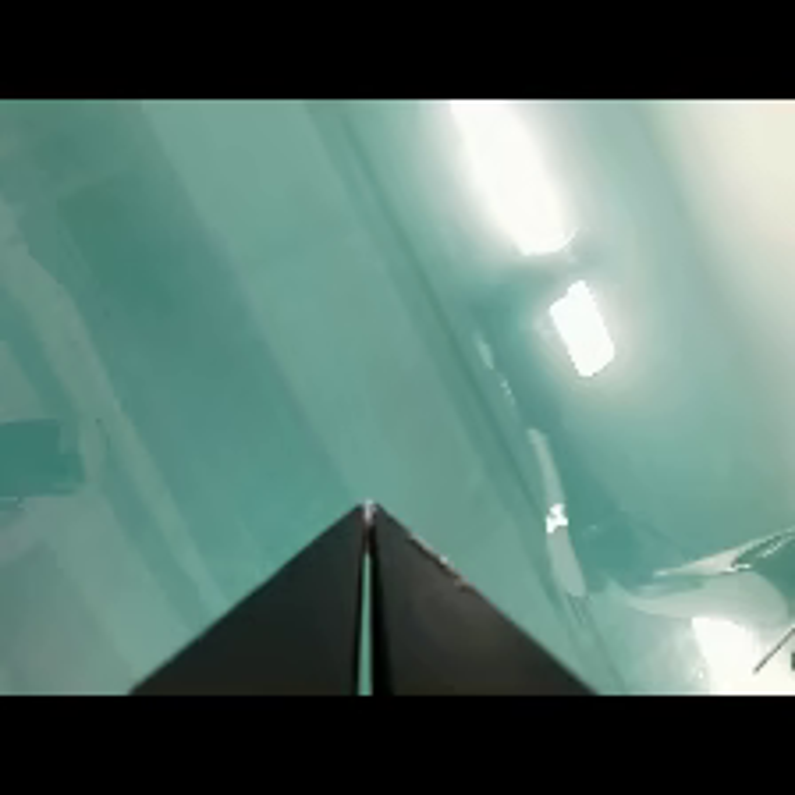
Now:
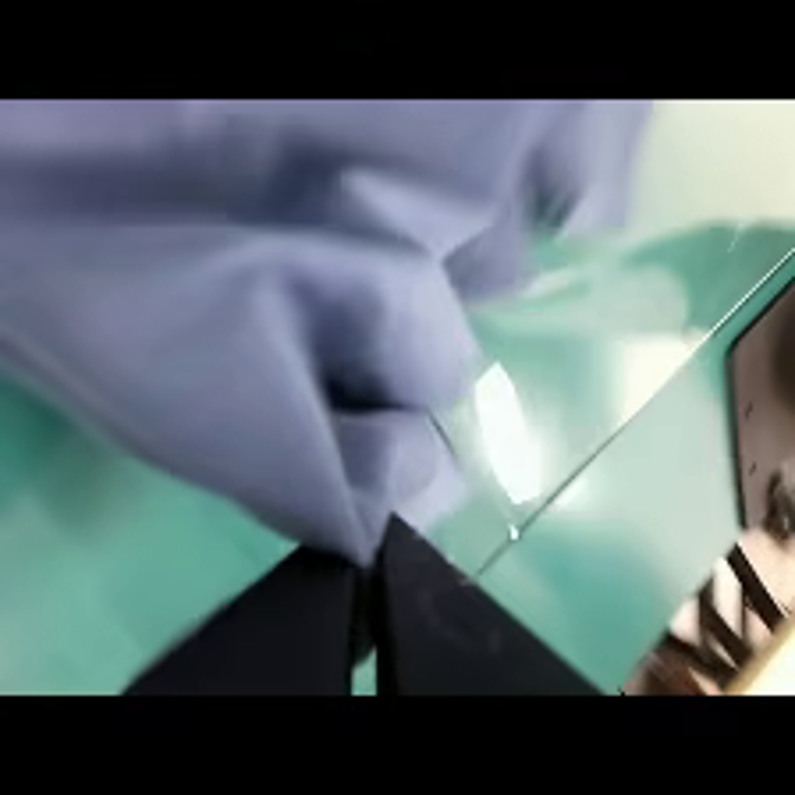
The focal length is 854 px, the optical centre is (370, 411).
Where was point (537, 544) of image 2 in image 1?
out of view
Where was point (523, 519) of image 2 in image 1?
out of view
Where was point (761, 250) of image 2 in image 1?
out of view
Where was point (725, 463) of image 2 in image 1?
out of view
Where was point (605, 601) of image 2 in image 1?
out of view
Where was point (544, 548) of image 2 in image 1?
out of view
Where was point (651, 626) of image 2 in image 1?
out of view
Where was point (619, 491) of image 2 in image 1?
out of view
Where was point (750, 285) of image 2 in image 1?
out of view
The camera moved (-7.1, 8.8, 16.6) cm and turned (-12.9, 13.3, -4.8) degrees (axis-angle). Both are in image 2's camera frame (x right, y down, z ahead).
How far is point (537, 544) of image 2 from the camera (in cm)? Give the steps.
Same point in image 1: out of view, so can't triangulate
Depth by eye ≈ 46.2 cm
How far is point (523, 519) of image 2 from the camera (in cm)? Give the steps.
Same point in image 1: out of view, so can't triangulate
Depth by eye ≈ 45.1 cm
